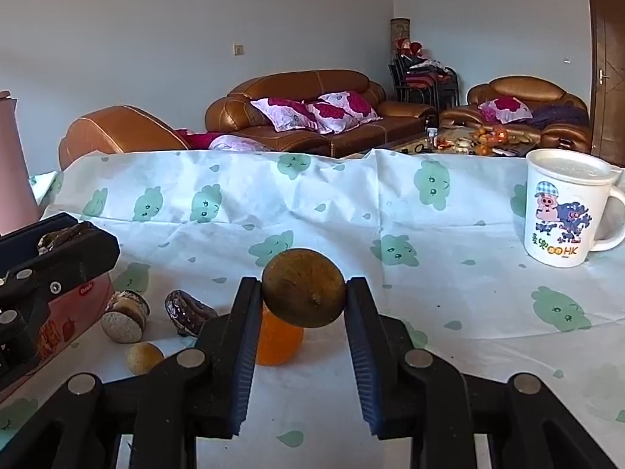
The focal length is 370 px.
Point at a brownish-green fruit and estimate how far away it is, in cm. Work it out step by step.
Pixel: (303, 287)
Opposite edges: (262, 288), (345, 288)
Apparent span = 345 - 262 = 83 px
Actual span: about 2.7 cm
Depth = focal length * actual span / apparent span = 370 * 2.7 / 83 = 12.0 cm
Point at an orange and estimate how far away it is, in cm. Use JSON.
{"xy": [281, 339], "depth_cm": 21.2}
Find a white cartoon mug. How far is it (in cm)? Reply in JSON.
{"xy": [569, 185], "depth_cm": 25.8}
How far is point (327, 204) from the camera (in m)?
0.431
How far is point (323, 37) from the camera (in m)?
3.586
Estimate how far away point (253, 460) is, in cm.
15.2
